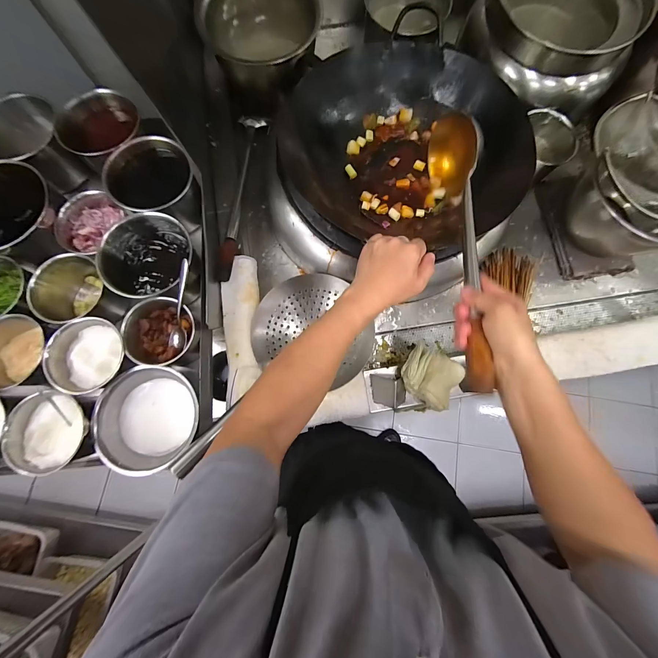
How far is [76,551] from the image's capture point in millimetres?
1055

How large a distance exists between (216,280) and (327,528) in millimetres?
480

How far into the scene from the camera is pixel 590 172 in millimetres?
567

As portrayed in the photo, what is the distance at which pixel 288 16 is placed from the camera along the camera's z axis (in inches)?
24.99

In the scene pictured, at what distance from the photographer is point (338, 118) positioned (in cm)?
56.9

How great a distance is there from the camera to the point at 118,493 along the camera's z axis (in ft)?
4.093

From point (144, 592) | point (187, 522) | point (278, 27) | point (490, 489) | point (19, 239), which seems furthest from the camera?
point (490, 489)

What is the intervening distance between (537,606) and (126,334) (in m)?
0.611

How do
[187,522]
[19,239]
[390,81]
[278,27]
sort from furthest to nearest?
[278,27] > [390,81] > [19,239] > [187,522]

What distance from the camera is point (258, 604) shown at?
0.179m

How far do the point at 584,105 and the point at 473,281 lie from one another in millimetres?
624

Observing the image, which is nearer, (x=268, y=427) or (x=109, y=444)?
(x=268, y=427)

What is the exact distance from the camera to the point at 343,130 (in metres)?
0.588

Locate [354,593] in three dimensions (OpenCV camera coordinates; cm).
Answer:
(1.7, 17.1, 18.6)

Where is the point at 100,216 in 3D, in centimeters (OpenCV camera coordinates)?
(-43.7, -21.5, 56.3)

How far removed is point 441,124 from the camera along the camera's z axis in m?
0.530

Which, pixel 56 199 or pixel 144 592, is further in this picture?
pixel 56 199

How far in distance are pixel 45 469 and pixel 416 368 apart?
1.982 feet

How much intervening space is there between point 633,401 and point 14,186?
2.177m

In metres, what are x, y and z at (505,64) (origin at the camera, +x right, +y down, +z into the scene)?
(0.389, -0.581, 0.644)

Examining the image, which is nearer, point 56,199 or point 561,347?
point 56,199

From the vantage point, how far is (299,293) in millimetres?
607

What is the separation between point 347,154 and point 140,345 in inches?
21.70
